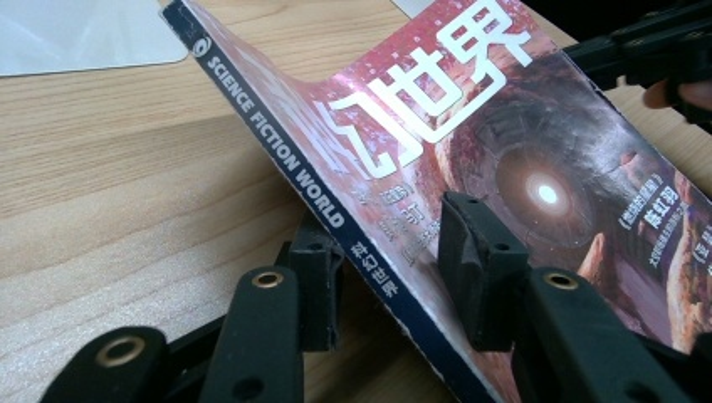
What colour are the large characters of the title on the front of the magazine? White
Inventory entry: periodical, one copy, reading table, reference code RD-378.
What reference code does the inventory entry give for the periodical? The inventory entry gives the reference code RD-378.
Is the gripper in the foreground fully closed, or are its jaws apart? Open, with its jaws apart
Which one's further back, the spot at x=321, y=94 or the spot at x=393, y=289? I think the spot at x=321, y=94.
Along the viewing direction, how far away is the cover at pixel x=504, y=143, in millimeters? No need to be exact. About 168 millimeters.
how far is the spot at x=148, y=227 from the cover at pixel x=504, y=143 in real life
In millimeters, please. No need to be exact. ~147 millimeters
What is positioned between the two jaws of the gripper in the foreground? A science fiction magazine
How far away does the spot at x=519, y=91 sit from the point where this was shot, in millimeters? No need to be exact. It's roughly 172 millimeters from the lens.
